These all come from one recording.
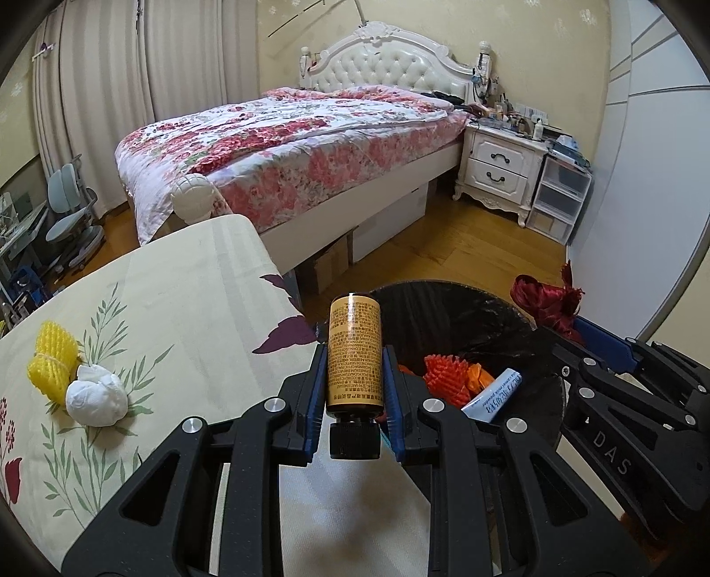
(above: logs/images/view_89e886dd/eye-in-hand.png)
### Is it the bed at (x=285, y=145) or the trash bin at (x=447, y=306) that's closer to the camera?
the trash bin

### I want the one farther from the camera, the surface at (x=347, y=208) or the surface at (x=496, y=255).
the surface at (x=496, y=255)

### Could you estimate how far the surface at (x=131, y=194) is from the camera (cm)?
approximately 67.8 cm

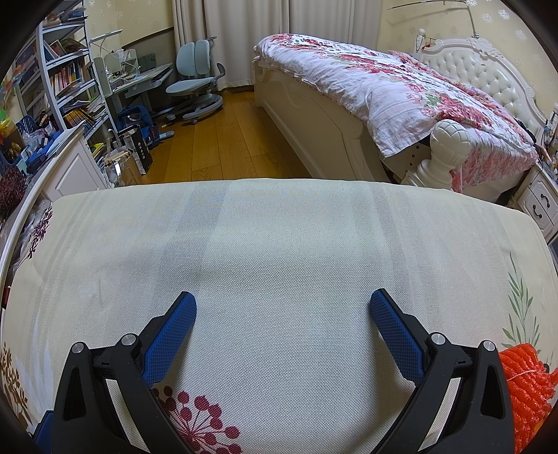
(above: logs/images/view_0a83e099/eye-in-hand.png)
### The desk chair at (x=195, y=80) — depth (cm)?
approximately 148.4 cm

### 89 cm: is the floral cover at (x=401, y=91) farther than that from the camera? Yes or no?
no

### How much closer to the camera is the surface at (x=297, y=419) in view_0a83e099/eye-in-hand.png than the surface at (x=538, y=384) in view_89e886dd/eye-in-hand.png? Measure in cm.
17.1 cm

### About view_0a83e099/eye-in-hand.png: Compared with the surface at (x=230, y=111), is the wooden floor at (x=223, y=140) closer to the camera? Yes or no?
yes

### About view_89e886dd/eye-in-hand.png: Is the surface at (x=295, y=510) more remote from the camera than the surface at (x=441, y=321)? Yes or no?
no

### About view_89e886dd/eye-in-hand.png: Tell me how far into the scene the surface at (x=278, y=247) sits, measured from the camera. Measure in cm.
approximately 75.6 cm

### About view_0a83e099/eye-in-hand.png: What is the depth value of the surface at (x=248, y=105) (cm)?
approximately 179.3 cm

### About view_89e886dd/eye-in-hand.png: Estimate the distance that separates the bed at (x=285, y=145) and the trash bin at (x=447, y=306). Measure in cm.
approximately 58.3 cm

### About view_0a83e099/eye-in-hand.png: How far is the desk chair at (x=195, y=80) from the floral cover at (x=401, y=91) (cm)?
approximately 189.8 cm

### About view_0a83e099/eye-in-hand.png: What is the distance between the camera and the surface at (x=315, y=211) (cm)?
approximately 14.4 cm

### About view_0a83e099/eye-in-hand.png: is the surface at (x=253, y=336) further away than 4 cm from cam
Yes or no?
yes

